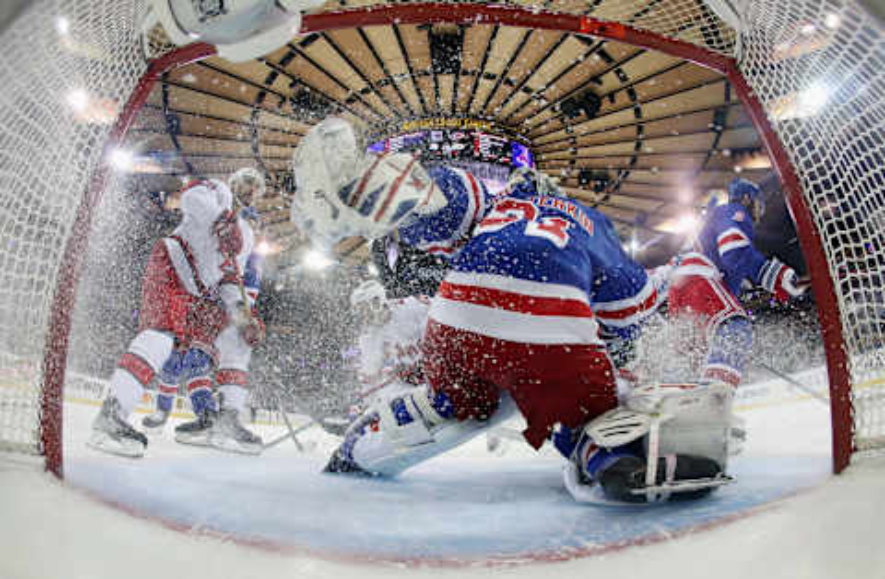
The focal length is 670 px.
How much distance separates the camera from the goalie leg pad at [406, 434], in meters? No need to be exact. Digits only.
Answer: 2.03
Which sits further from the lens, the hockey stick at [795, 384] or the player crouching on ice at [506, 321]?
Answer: hockey stick
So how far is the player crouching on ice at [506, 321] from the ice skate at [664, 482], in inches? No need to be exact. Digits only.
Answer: 21
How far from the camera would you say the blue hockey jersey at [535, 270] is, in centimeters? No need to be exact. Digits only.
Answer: 167
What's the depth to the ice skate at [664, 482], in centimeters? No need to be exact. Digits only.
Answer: 162
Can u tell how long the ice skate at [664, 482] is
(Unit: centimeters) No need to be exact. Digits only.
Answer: 31
